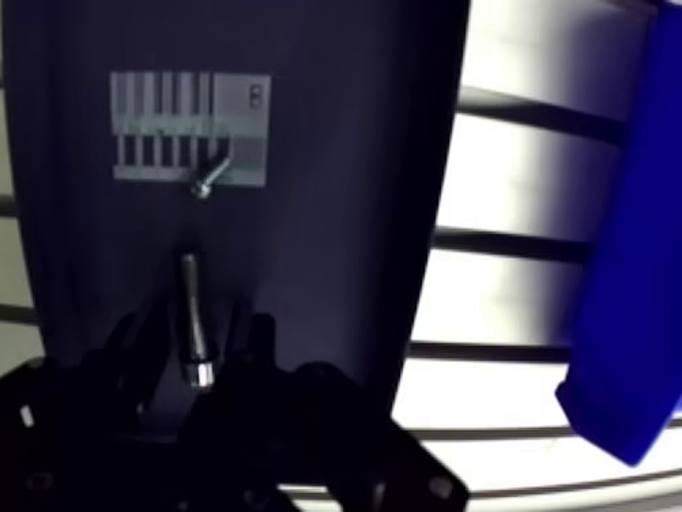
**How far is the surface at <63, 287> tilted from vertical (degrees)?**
11 degrees

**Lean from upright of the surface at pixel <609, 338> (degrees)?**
1 degree

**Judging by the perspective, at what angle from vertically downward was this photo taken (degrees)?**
28 degrees

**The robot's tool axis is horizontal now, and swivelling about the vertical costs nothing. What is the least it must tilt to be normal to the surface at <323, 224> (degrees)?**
90 degrees

